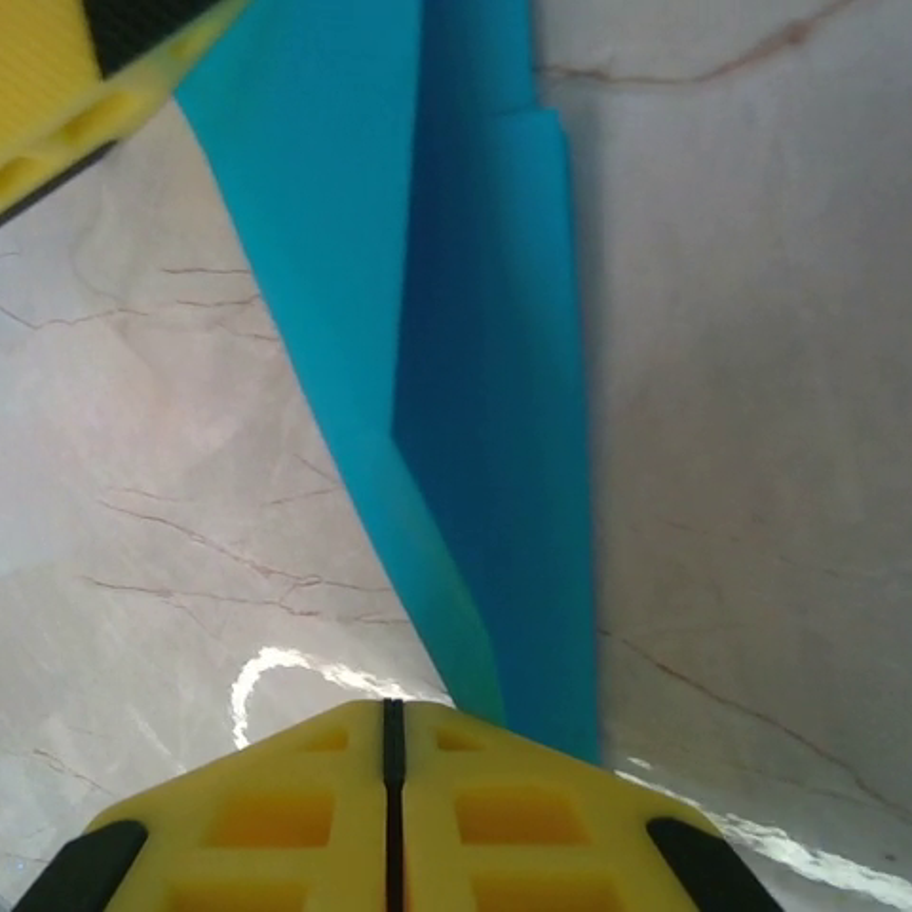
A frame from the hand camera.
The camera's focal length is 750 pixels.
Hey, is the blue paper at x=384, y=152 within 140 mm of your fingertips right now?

yes

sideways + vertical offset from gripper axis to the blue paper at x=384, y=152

left 1 mm, then up 67 mm

